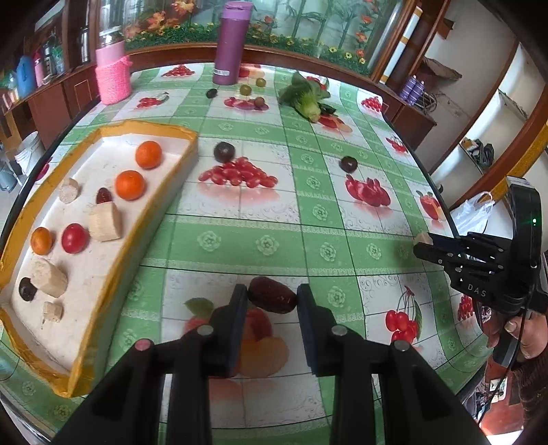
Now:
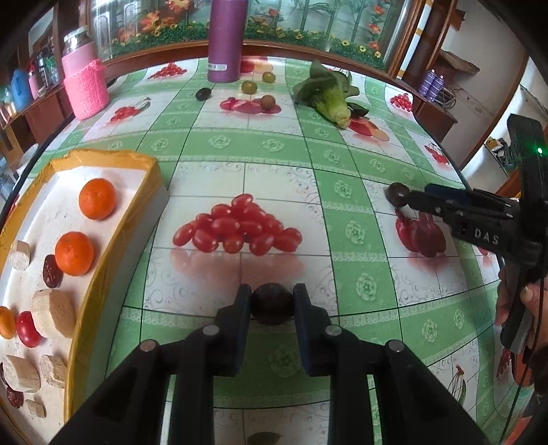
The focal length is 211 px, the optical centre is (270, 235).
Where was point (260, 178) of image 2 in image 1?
[252, 149]
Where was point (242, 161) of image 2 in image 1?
[241, 139]
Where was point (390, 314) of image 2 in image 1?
[338, 231]
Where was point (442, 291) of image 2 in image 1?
[384, 229]
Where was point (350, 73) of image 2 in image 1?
[328, 79]
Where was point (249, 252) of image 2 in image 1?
[246, 185]
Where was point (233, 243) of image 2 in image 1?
[236, 181]
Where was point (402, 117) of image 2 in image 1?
[371, 116]
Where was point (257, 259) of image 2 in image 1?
[250, 190]
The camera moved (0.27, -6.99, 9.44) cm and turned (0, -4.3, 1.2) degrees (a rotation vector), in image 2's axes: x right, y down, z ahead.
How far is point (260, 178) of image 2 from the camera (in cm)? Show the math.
Match in image 1: (252, 149)
Lens distortion: too large to triangulate
Depth ~ 18.6 cm
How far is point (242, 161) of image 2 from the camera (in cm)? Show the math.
Match in image 1: (241, 139)
Lens distortion: too large to triangulate
Depth ~ 19.4 cm
